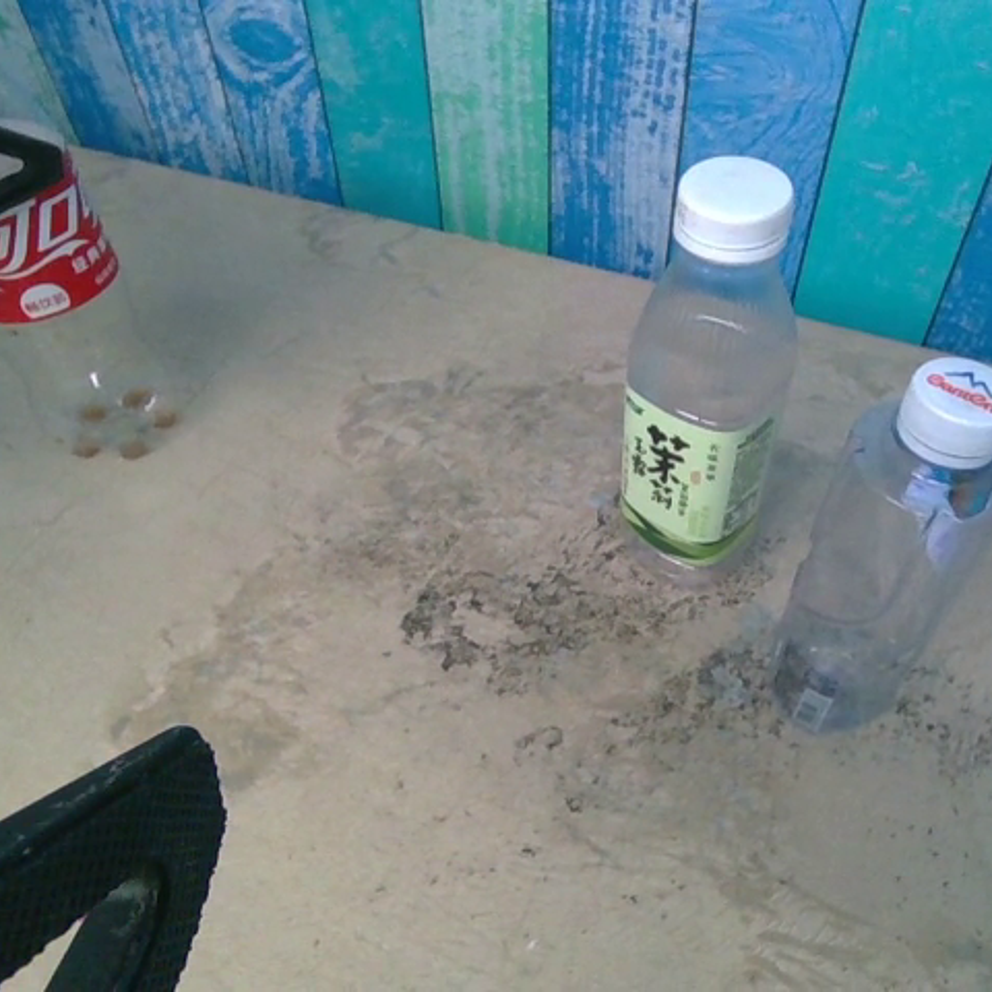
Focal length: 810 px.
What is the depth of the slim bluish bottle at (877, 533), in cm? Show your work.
Actual size ≈ 5.3 cm
Opposite edges: (826, 501), (960, 586)
Apparent size = sqrt((960 - 826)^2 + (586 - 501)^2) = 159 px
Depth = focal length * actual size / apparent size = 810 * 5.3 / 159 = 27.0 cm
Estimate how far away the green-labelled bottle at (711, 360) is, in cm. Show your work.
Actual size ≈ 6.6 cm
Opposite edges: (630, 340), (791, 380)
Apparent size = sqrt((791 - 630)^2 + (380 - 340)^2) = 166 px
Depth = focal length * actual size / apparent size = 810 * 6.6 / 166 = 32.2 cm
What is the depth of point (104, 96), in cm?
69.4
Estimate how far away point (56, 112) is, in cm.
72.9
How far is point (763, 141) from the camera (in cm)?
51.2
